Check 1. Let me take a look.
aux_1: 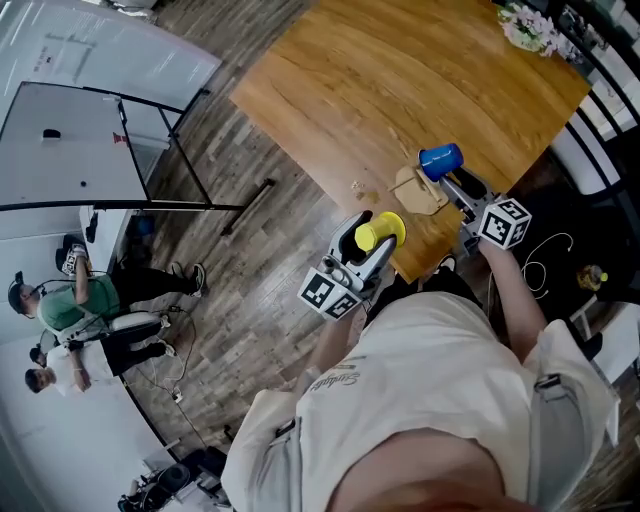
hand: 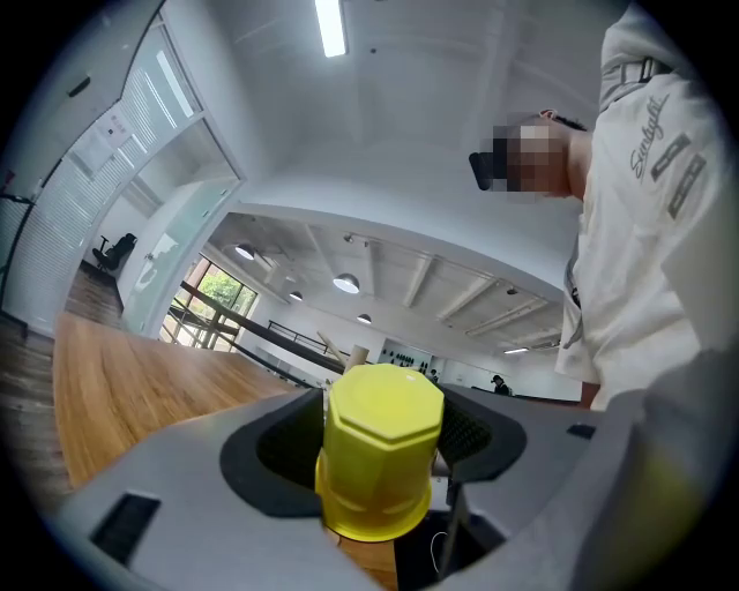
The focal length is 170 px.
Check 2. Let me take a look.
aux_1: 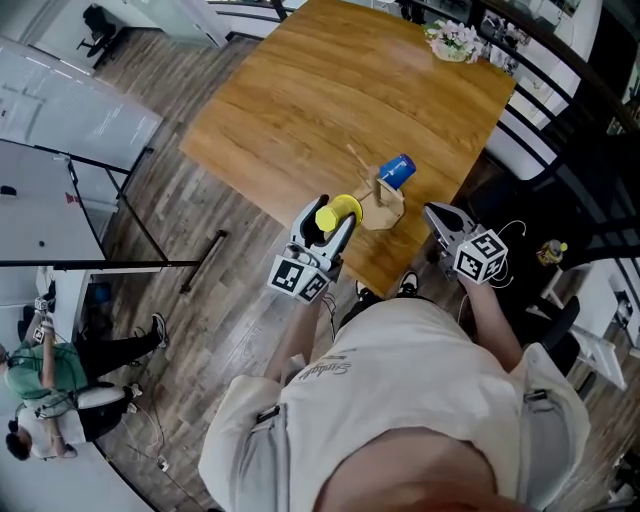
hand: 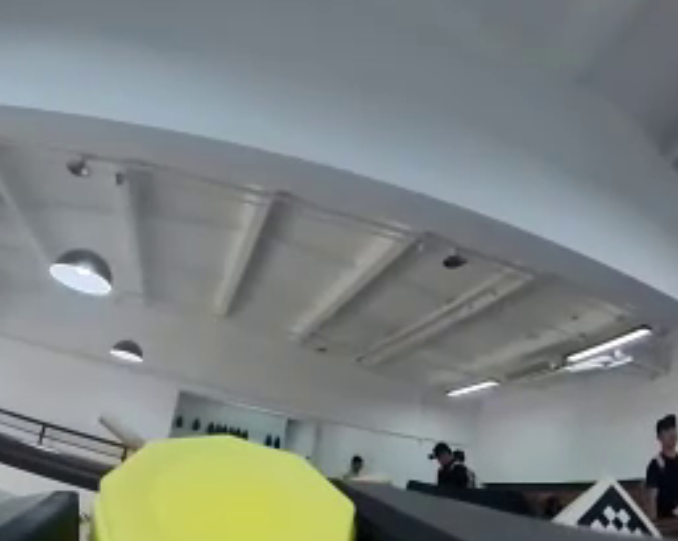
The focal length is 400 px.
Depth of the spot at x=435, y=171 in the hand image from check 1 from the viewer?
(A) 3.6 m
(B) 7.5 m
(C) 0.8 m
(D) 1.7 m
(D) 1.7 m
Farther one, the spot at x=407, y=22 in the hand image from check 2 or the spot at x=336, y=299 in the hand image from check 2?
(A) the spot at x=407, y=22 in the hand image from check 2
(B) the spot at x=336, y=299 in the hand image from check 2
(B) the spot at x=336, y=299 in the hand image from check 2
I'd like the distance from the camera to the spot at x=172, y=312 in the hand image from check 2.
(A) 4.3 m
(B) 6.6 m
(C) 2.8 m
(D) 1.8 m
(B) 6.6 m
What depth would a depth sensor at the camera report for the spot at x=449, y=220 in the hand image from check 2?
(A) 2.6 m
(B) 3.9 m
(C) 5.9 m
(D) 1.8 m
(D) 1.8 m
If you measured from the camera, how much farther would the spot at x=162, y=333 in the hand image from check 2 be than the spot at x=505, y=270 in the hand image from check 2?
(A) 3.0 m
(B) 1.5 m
(B) 1.5 m
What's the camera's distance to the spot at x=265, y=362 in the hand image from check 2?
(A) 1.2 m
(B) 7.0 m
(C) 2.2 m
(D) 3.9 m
(B) 7.0 m
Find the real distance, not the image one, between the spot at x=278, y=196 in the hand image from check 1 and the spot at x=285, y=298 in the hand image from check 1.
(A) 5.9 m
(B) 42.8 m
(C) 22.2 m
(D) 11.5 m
(A) 5.9 m
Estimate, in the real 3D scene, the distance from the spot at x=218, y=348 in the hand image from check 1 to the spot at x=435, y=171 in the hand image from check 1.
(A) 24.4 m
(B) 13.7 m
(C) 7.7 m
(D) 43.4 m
(C) 7.7 m
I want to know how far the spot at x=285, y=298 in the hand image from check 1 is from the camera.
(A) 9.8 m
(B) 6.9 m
(B) 6.9 m
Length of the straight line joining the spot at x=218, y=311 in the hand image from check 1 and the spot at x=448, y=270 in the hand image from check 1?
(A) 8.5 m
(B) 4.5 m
(B) 4.5 m
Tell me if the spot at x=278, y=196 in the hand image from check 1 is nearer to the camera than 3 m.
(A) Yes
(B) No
(A) Yes
